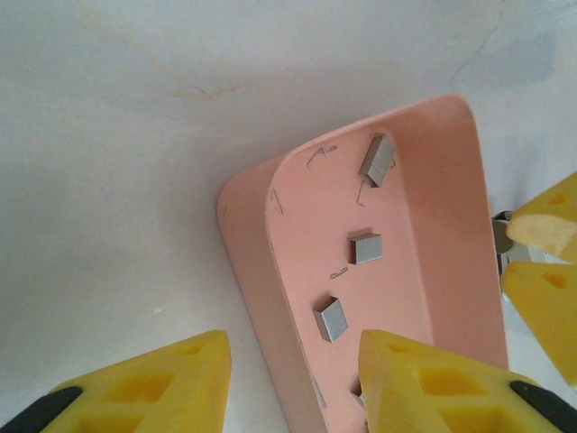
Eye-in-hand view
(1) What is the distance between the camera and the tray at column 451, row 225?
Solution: ~19.5 cm
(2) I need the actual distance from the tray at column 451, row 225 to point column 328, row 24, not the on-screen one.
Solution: ~12.2 cm
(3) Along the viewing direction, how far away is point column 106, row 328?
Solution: ~11.2 cm
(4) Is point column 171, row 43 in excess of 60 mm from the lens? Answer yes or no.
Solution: yes
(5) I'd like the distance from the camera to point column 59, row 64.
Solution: ~10.2 cm
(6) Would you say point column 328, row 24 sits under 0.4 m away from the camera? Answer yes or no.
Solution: yes
